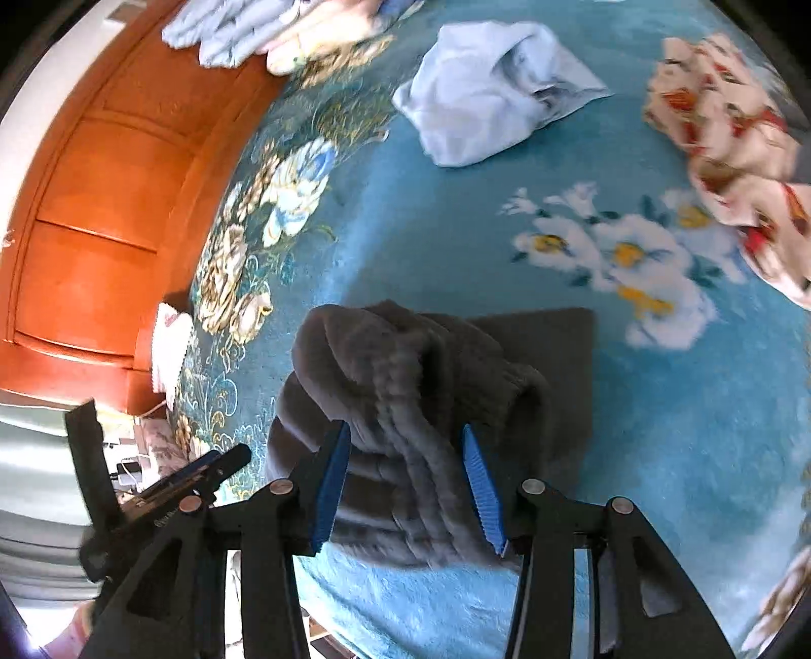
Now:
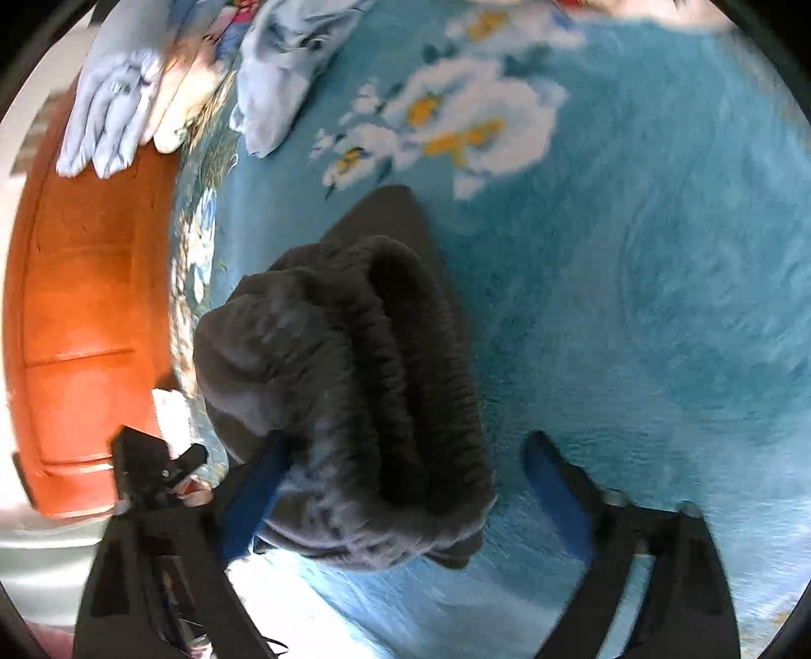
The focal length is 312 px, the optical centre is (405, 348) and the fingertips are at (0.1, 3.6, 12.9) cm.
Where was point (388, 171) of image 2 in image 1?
[584, 282]
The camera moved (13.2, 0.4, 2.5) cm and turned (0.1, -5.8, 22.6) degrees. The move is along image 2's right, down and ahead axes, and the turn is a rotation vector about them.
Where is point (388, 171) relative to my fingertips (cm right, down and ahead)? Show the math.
Match in image 1: (584, 282)
Lens distortion: too large to triangulate
Depth by eye ≈ 16.1 cm
Right of the camera ≈ -1.0 cm
Down from the camera ≈ -10.4 cm
From the fingertips = (right, down, depth) − fingertips = (-1.0, -10.4, 16.1) − (0.1, 3.6, 12.9) = (-1.1, -14.0, 3.2) cm
Between the fingers? no
